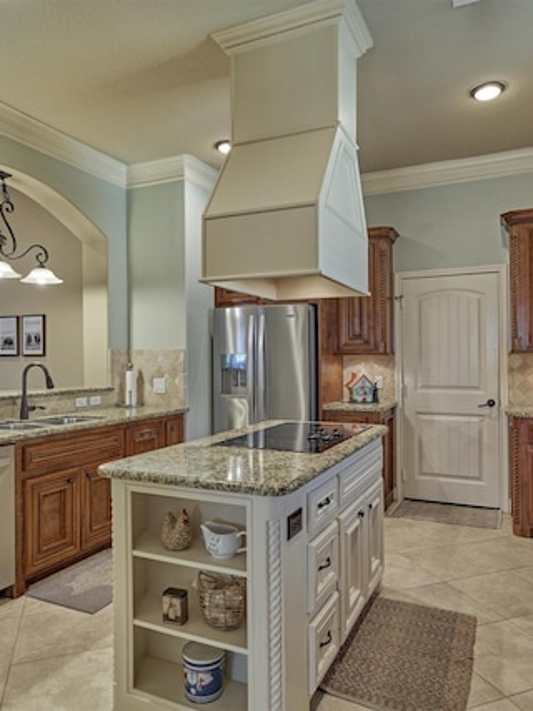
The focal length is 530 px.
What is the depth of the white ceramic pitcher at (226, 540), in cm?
184.2
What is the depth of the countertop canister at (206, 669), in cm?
183.9
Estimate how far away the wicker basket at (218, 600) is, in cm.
186.3
